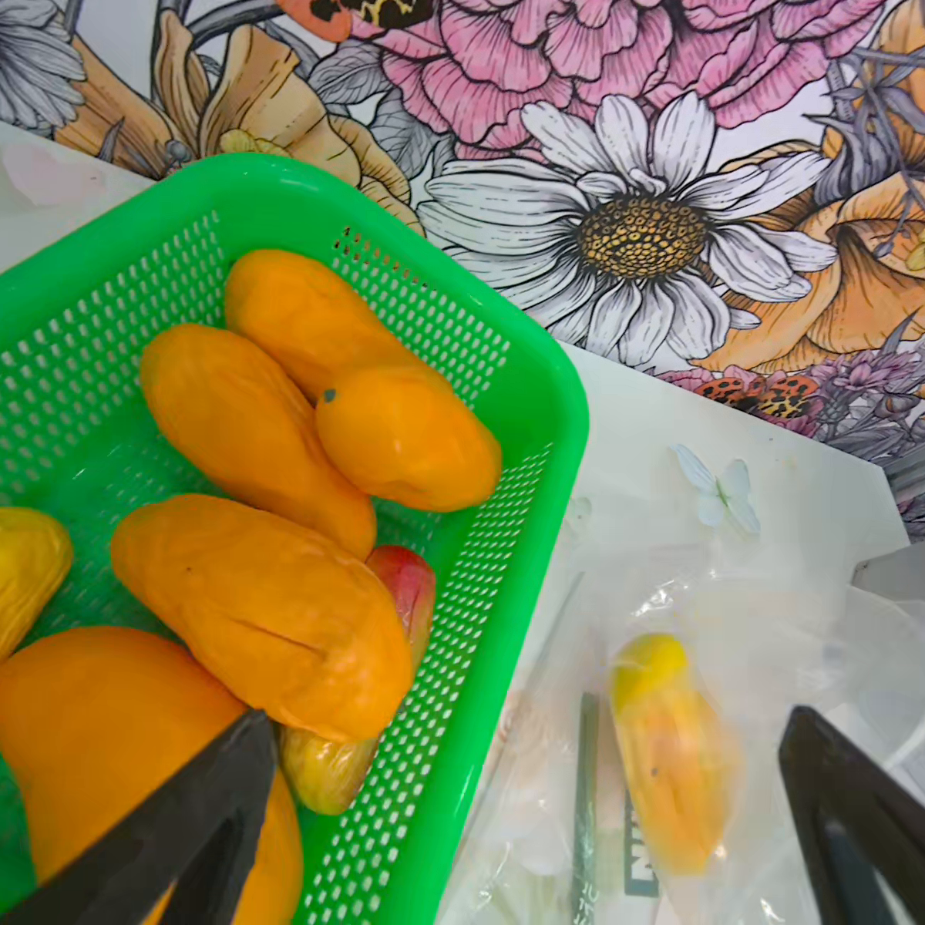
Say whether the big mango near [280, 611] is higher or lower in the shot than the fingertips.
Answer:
Higher.
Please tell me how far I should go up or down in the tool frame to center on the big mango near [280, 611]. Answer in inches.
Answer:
Down 2.3 inches.
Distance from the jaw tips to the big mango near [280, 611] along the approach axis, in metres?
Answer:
0.093 metres.
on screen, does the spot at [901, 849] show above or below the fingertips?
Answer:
Below.
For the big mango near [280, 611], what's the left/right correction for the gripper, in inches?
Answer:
Left 3.9 inches.
